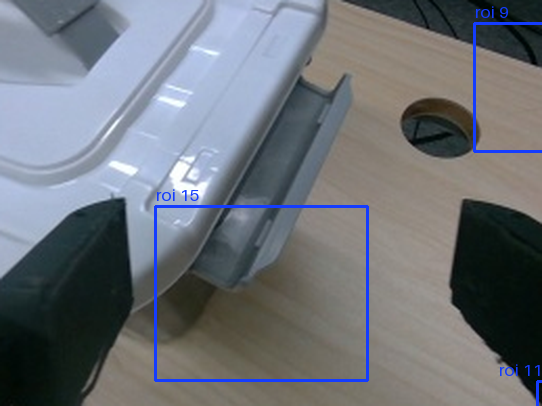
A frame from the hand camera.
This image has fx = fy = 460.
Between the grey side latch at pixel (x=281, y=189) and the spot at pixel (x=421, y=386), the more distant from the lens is the spot at pixel (x=421, y=386).
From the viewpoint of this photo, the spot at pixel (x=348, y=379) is 9 inches away.
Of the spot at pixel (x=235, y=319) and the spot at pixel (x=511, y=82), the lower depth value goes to the spot at pixel (x=235, y=319).
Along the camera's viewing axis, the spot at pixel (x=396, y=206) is 11 inches out.
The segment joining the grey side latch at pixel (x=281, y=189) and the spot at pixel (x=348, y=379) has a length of 5 inches.
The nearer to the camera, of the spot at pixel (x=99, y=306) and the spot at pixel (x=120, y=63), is the spot at pixel (x=99, y=306).
